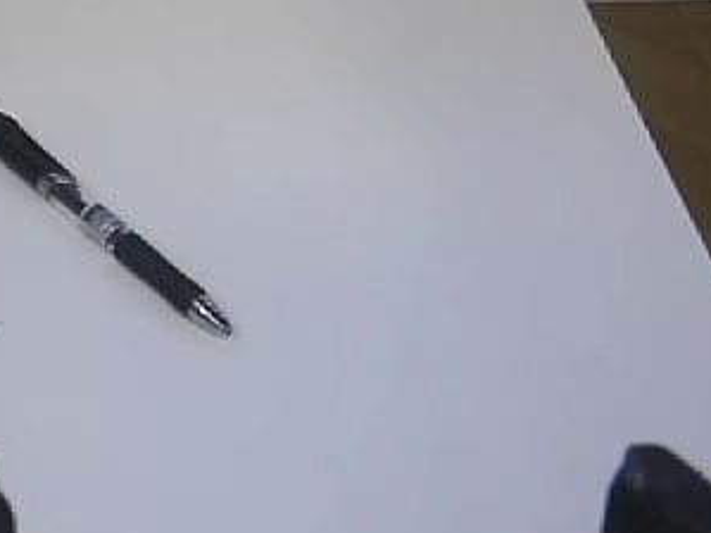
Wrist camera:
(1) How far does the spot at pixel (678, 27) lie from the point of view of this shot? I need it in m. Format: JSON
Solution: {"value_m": 1.655}
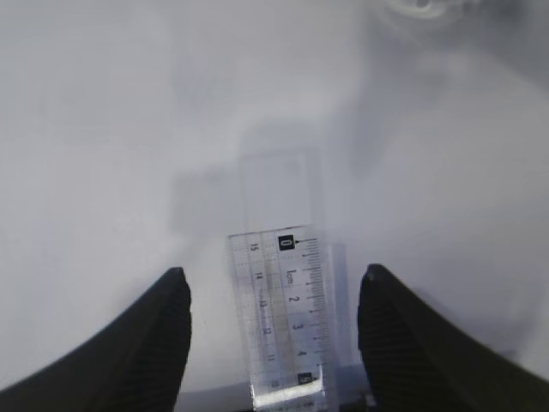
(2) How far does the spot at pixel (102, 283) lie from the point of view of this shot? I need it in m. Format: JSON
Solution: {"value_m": 0.164}
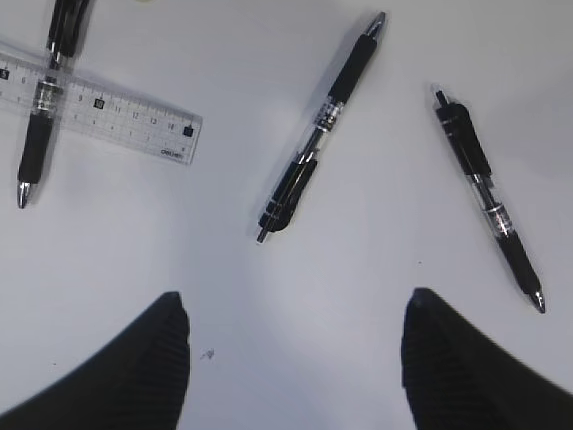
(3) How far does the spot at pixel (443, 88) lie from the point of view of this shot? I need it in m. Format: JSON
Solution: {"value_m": 0.282}
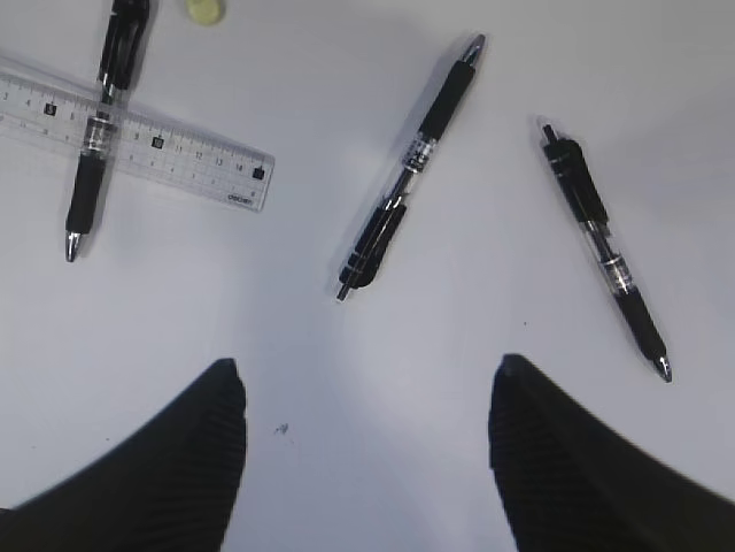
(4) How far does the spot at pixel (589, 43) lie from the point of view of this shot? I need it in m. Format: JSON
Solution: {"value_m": 0.279}
